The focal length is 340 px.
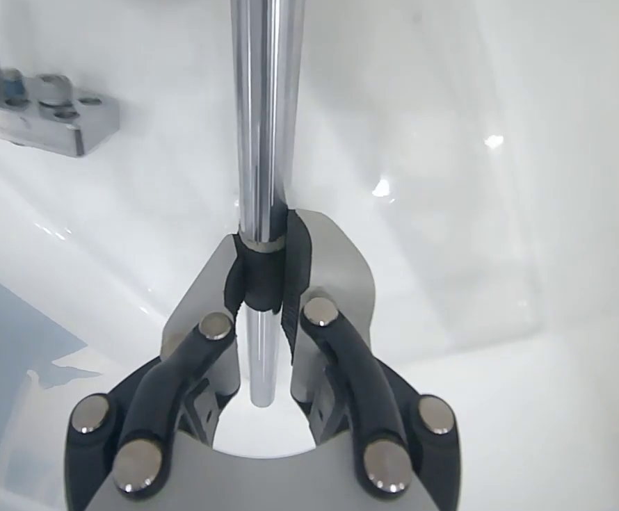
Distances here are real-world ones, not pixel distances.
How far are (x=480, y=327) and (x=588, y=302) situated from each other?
0.186 ft

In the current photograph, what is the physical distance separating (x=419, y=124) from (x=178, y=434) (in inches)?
4.83

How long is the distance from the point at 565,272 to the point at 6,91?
25.0cm

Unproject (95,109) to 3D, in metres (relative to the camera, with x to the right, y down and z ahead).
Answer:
(-0.077, -0.052, 0.107)

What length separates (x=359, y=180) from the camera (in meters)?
0.141

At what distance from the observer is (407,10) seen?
0.325ft

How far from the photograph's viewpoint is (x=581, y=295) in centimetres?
18.4

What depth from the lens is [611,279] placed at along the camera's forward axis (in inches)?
6.94

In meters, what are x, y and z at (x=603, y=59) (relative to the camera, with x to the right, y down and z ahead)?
(0.102, -0.066, 0.108)

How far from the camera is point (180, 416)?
7.0 cm

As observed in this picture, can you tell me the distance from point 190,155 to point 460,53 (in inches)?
4.27

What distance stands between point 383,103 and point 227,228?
91 millimetres

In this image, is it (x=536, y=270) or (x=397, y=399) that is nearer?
(x=397, y=399)

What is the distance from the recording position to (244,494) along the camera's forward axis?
58 mm

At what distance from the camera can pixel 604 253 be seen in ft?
0.540

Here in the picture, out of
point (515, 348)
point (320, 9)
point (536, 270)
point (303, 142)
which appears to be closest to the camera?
point (320, 9)

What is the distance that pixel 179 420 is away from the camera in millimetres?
70

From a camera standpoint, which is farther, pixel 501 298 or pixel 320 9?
pixel 501 298

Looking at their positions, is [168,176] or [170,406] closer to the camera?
[170,406]

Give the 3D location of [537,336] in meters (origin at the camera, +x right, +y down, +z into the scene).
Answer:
(0.132, 0.047, 0.208)

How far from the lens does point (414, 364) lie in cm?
22.9

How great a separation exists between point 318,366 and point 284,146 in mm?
59

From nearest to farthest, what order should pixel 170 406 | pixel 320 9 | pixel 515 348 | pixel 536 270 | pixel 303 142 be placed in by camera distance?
pixel 170 406
pixel 320 9
pixel 303 142
pixel 536 270
pixel 515 348
